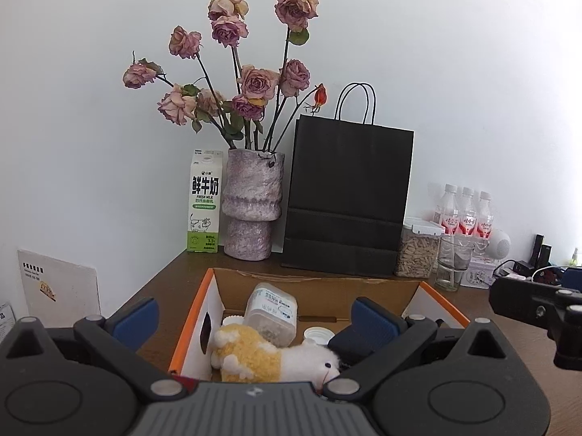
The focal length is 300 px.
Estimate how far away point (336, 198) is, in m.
0.625
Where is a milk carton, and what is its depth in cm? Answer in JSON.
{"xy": [202, 229], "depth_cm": 69.2}
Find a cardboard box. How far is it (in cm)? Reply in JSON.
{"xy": [324, 300], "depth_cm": 43.5}
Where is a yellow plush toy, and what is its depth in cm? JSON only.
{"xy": [243, 357], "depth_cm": 25.5}
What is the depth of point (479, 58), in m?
0.585
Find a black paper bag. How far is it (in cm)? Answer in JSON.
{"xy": [351, 170], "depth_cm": 61.2}
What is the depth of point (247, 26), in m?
0.665
